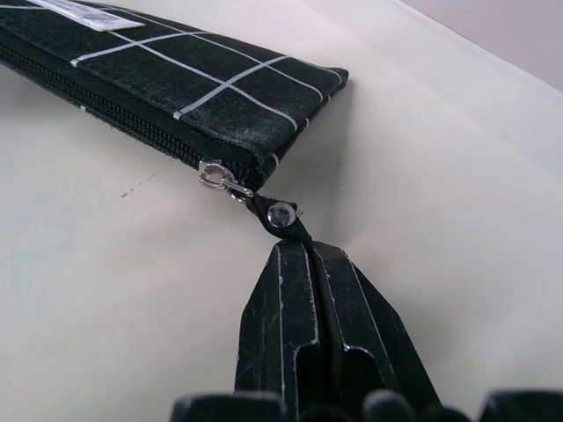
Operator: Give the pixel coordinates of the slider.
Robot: (214, 173)
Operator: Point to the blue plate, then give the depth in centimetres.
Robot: I'd need a view that shows the blue plate, and this one doesn't.
